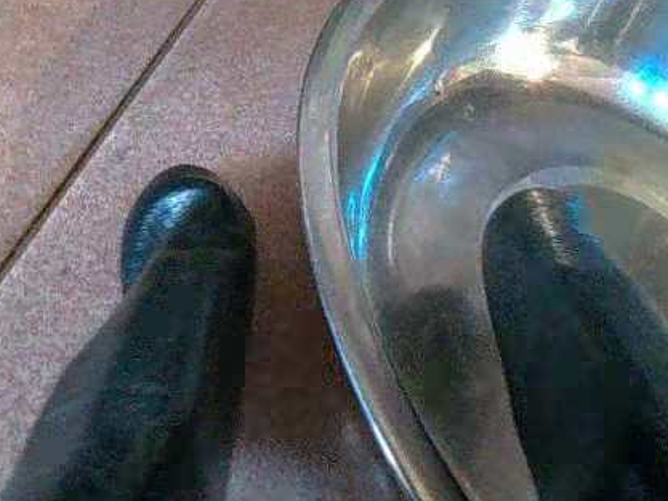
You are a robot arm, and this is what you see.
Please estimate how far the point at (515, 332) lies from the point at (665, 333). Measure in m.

0.022 m

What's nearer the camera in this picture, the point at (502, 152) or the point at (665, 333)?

The point at (665, 333)

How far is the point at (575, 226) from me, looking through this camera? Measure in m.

0.088 m

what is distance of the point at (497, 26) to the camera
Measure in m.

0.148 m

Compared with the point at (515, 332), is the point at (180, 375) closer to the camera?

Yes

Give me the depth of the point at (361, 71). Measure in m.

0.119 m

